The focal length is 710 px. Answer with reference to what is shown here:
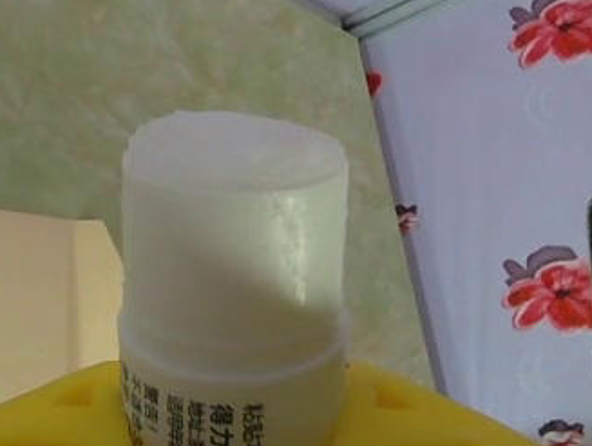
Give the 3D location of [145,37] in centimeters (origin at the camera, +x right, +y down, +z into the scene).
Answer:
(-11.5, -14.2, 52.6)

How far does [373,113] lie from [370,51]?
8.2 centimetres

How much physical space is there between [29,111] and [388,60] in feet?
1.814

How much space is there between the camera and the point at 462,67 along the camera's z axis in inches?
32.48

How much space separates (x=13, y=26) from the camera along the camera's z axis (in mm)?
420

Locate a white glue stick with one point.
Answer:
(232,251)

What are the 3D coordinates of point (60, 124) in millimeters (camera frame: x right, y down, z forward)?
(-149, -62, 435)

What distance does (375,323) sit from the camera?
0.701 meters

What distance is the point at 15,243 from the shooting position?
386 millimetres

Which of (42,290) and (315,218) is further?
(42,290)

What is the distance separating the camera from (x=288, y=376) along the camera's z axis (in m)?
0.070

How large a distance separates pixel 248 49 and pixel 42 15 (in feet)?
0.778

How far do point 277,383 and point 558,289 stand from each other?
73.5cm

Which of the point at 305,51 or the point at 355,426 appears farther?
the point at 305,51

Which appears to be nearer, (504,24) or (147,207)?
(147,207)

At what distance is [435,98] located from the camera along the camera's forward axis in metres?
0.841

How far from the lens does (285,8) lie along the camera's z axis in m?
0.725

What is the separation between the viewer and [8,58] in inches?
16.22
